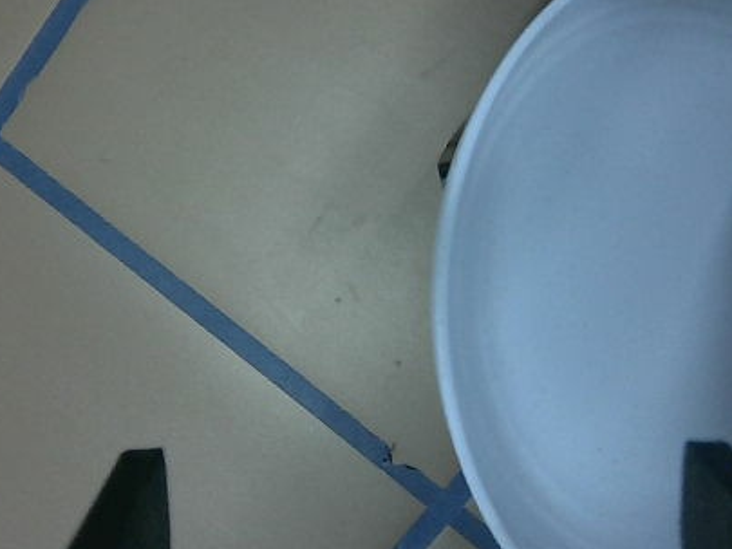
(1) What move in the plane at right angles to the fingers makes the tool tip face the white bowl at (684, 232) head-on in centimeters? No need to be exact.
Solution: right 10 cm, up 2 cm
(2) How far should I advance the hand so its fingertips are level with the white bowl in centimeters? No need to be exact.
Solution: 14 cm
